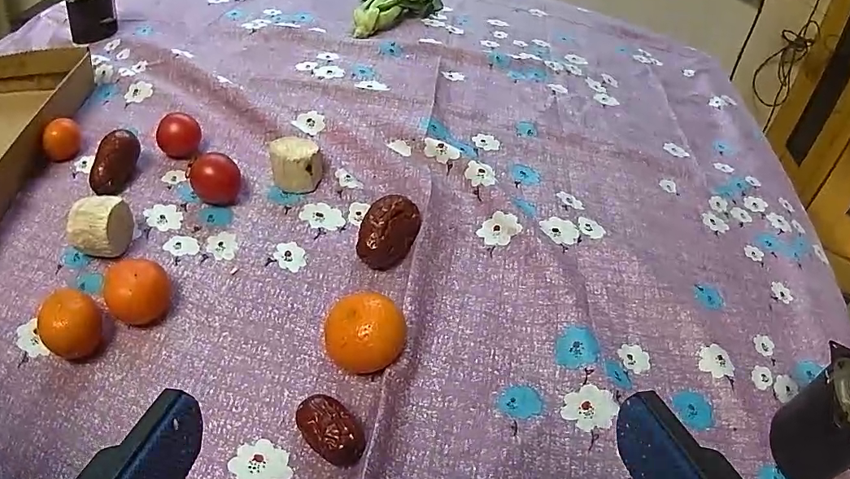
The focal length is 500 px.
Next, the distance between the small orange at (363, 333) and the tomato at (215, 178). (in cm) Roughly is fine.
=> 14 cm
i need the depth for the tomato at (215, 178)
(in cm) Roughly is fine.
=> 27 cm
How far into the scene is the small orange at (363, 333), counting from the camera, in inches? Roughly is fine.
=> 8 in
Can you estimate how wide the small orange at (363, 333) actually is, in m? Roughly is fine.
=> 0.04 m
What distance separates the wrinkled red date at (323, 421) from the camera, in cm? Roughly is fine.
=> 19 cm
